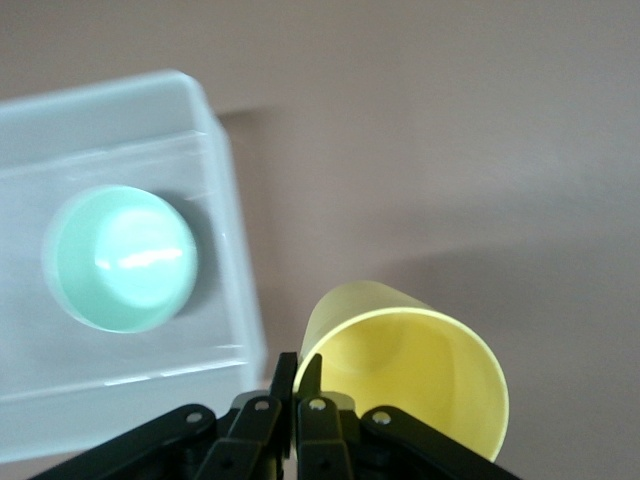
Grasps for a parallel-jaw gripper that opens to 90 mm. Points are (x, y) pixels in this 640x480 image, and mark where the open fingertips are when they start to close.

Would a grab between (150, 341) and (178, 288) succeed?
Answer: No

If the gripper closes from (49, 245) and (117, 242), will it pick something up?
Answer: Yes

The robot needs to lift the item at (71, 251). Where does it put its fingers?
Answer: [[49, 239], [114, 250]]

